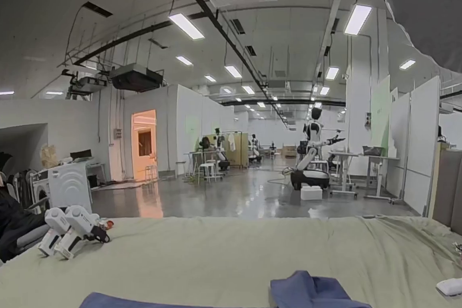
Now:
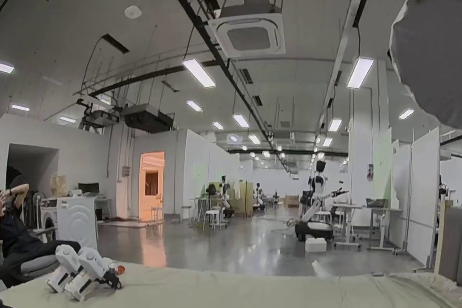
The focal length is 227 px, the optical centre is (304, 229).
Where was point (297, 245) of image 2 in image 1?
[293, 193]
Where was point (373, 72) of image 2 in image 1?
[372, 20]
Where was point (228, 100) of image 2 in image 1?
[219, 52]
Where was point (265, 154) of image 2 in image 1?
[261, 104]
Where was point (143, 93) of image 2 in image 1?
[130, 53]
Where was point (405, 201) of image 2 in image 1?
[403, 150]
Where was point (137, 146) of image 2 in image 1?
[127, 106]
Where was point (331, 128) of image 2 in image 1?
[328, 76]
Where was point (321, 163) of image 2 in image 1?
[316, 111]
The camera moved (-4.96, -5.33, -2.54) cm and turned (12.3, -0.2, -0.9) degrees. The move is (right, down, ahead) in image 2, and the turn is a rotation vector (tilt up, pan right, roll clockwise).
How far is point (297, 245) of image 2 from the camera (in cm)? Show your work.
Same point in image 1: (293, 193)
Lens distortion: small
Without the rotation = (293, 193) rotated by (-12.3, 0.2, 0.9) degrees = (294, 242)
Parallax in x = 294 − 297 = -3 px, too small to triangulate
Depth ≈ 399.4 cm
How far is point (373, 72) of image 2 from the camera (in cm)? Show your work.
Same point in image 1: (372, 20)
Lens distortion: too large to triangulate
Depth ≈ 535.5 cm
